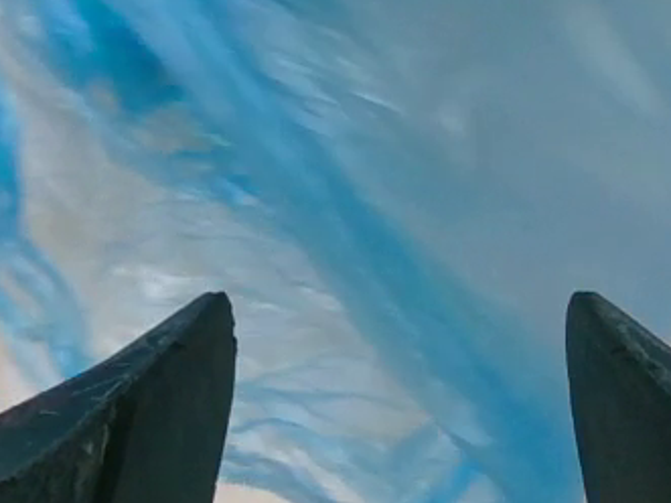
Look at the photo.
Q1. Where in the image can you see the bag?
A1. <371, 100>

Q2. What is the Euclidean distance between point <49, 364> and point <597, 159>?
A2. 214 millimetres

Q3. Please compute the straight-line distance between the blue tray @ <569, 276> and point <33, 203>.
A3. I don't see any blue tray in this image.

